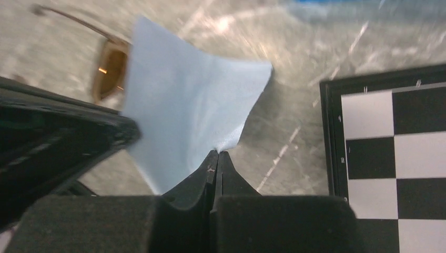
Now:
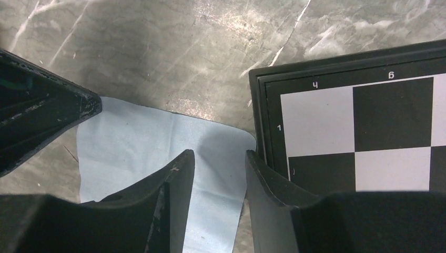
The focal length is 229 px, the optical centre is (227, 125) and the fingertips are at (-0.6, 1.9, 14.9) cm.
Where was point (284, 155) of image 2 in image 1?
[342, 138]
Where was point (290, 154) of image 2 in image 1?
[347, 138]
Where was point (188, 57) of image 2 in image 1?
[272, 71]
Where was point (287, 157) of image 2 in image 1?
[345, 140]
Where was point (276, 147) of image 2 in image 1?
[337, 132]
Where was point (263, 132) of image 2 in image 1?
[329, 123]
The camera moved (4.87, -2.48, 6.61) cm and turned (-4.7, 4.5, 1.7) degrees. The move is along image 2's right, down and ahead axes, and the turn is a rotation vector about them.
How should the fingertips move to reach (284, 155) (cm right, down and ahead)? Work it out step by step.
Match in image 1: (342, 138)
Lens distortion: small
Corrected for the turn = (342, 138) rotated by (4.7, -4.5, -1.7) degrees = (320, 116)
Disparity in y = 116 - 155 = -39 px
Pixels from centre = 116 - 125 = -9 px
Depth = (focal length * move down - pixels from centre * move ahead) / disparity = (229 * (-2.48) - (-9) * 6.61) / (-39) = (-567.92 - (-59.49)) / (-39) = -508.43 / (-39) = 13.0 cm
Right of the camera = (x - centre x) * depth / focal length = (284 - 227) * 13.0 / 229 = 3.2 cm
Down from the camera = (y - centre y) * depth / focal length = (155 - 125) * 13.0 / 229 = 1.7 cm
From the fingertips = (right, down, depth) - fingertips = (3.2, 1.7, 13.0) - (-0.6, 1.9, 14.9) = (3.8, -0.2, -1.9) cm
Would the fingertips close on that exact spot? maybe
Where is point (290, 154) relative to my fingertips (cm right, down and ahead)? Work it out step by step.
Match in image 1: (347, 138)
Lens distortion: small
Corrected for the turn = (347, 138) rotated by (4.7, -4.5, -1.7) degrees = (325, 116)
Disparity in y = 116 - 154 = -38 px
Pixels from centre = 116 - 125 = -9 px
Depth = (focal length * move down - pixels from centre * move ahead) / disparity = (229 * (-2.48) - (-9) * 6.61) / (-38) = (-567.92 - (-59.49)) / (-38) = -508.43 / (-38) = 13.4 cm
Right of the camera = (x - centre x) * depth / focal length = (290 - 227) * 13.4 / 229 = 3.7 cm
Down from the camera = (y - centre y) * depth / focal length = (154 - 125) * 13.4 / 229 = 1.7 cm
From the fingertips = (right, down, depth) - fingertips = (3.7, 1.7, 13.4) - (-0.6, 1.9, 14.9) = (4.3, -0.2, -1.5) cm
Would the fingertips close on that exact spot? maybe
